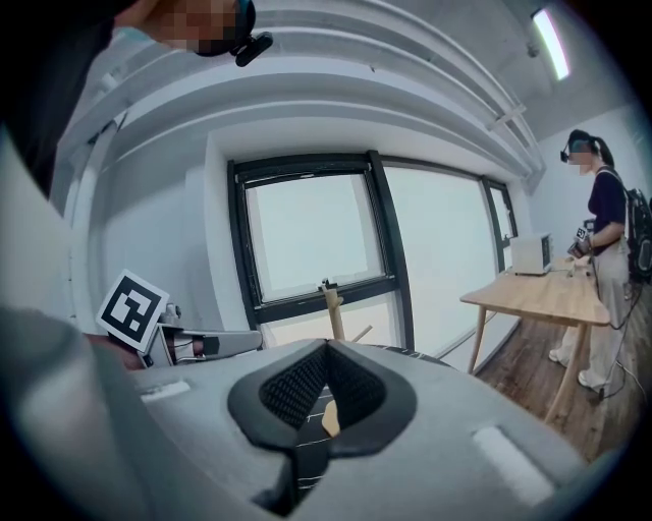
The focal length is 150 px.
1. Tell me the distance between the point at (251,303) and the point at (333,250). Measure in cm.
It's about 56.2 centimetres.
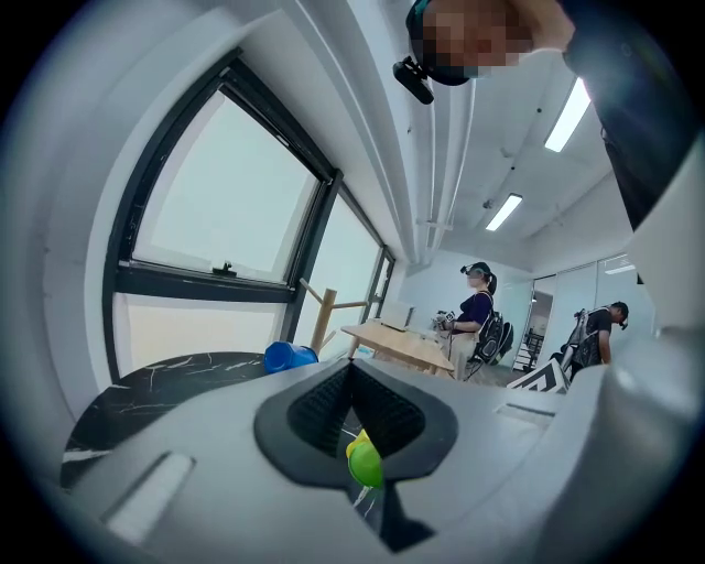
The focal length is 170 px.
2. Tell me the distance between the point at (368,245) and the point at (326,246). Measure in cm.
It's about 95.7 centimetres.
